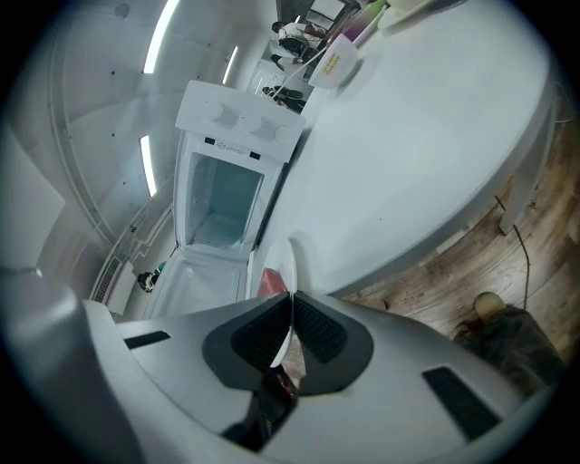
point (323, 155) camera range (centimeters): 17.2
point (200, 297) camera range (centimeters): 28.7
point (200, 117) camera range (centimeters): 18.1
point (227, 133) camera range (centimeters): 21.0
point (294, 217) camera range (centimeters): 21.1
point (333, 136) camera range (centimeters): 15.8
